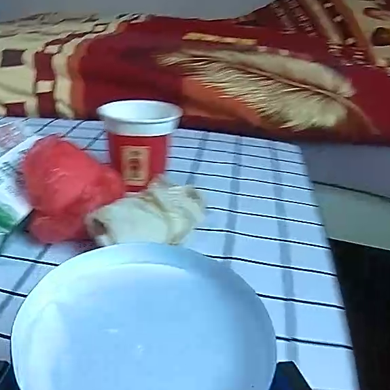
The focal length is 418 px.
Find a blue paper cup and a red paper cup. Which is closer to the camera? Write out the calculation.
Blue paper cup: pixel (143, 381), depth ≈ 9.4 cm
Red paper cup: pixel (140, 143), depth ≈ 35.1 cm
Comparison: 9.4 < 35.1
Closer: blue paper cup
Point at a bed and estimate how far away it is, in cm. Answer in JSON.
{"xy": [204, 75], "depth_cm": 57.0}
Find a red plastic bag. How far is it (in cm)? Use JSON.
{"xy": [65, 191], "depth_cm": 29.2}
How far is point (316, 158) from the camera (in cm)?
58.8
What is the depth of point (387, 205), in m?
0.605
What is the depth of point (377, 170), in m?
0.570
